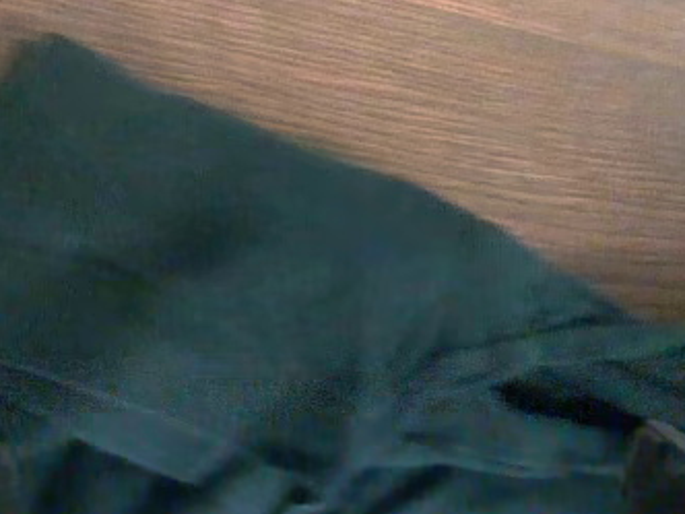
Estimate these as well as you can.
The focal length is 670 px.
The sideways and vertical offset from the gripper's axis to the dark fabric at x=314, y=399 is 3 millimetres left and 51 millimetres down.
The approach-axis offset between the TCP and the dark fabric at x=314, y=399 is 72 millimetres.
